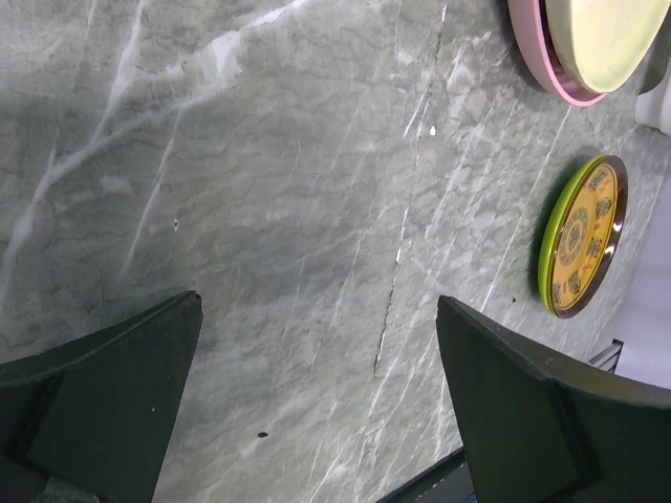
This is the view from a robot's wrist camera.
**Question:** Tell me the distance from the camera to the point at (17, 70). I need it in cm. Round it. Return JSON.
**Answer:** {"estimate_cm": 10}

**Question:** Quick sanity check: the point at (282, 226) more than 20 cm out from the camera? Return JSON.
**Answer:** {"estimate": false}

**Question:** So which is further, the point at (235, 94) or the point at (597, 167)? Return JSON.
**Answer:** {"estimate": "point at (597, 167)"}

**Question:** Between the point at (619, 173) and the point at (461, 182), which is at greater depth? Return JSON.
**Answer:** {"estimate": "point at (619, 173)"}

**Question:** Measure how far the point at (282, 226) and the point at (597, 167) are from each other. I need it in cm. Round it. Return JSON.
**Answer:** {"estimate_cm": 29}

**Question:** What's the distance from my viewpoint to the point at (382, 439)? I need it in cm. Round it. Return JSON.
**Answer:** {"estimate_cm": 27}

